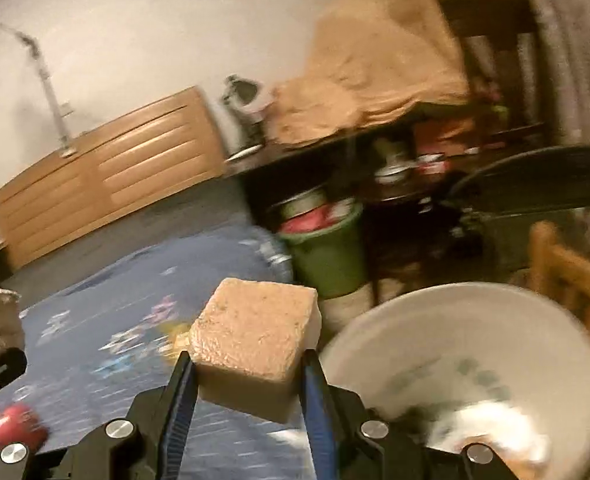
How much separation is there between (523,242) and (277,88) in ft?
4.31

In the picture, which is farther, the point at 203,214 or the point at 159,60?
the point at 159,60

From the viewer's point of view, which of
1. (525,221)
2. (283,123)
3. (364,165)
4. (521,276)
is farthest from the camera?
(283,123)

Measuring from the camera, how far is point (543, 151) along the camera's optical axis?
53.3cm

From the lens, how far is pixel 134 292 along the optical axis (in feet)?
2.34

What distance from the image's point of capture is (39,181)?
5.589 feet

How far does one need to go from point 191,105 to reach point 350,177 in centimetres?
97.8

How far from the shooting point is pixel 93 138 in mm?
1728

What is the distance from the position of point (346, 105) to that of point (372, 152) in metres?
0.21

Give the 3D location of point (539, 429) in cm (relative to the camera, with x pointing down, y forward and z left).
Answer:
(18.9, 27.9, -26.9)

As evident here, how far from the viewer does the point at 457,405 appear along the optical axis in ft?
1.26

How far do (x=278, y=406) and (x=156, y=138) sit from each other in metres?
1.93

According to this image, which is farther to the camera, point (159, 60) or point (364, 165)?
point (159, 60)

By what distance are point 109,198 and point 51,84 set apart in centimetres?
79.8

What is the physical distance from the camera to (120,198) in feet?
5.92

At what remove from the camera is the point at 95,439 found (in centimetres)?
6.3

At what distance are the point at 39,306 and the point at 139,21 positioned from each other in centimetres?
160.6

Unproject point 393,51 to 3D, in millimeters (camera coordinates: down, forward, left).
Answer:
(-743, 1256, -407)

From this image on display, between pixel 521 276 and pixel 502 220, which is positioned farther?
pixel 521 276

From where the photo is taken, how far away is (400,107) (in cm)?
123.0

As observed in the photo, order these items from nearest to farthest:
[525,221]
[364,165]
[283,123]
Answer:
[525,221], [364,165], [283,123]

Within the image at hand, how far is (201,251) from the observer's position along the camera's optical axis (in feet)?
2.60

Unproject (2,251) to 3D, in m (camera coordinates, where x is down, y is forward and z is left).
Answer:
(0.032, 1.659, 1.748)
